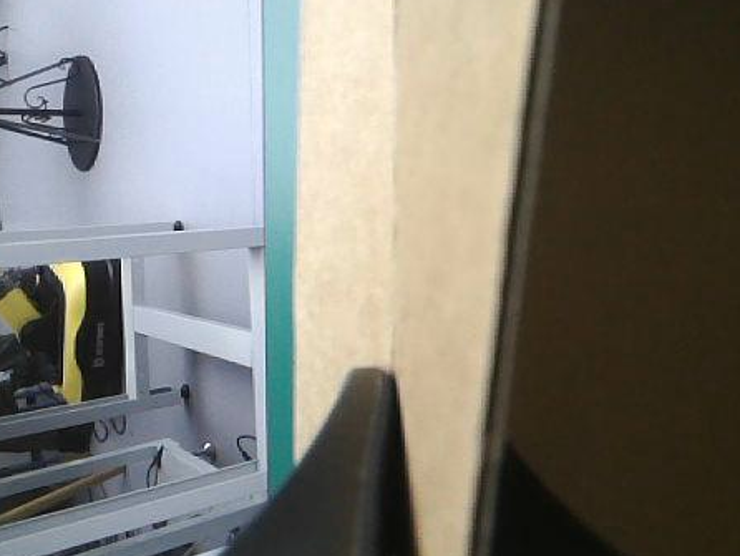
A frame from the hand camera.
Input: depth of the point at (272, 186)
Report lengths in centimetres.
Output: Approx. 56.2 cm.
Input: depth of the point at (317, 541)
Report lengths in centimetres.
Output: Approx. 7.6 cm.
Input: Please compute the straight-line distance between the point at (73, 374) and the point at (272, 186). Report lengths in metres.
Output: Approx. 3.087 m.
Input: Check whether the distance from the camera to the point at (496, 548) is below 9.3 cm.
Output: Yes.
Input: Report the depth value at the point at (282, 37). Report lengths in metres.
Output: Approx. 0.535 m.
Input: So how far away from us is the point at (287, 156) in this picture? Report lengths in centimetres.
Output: Approx. 54.2 cm.
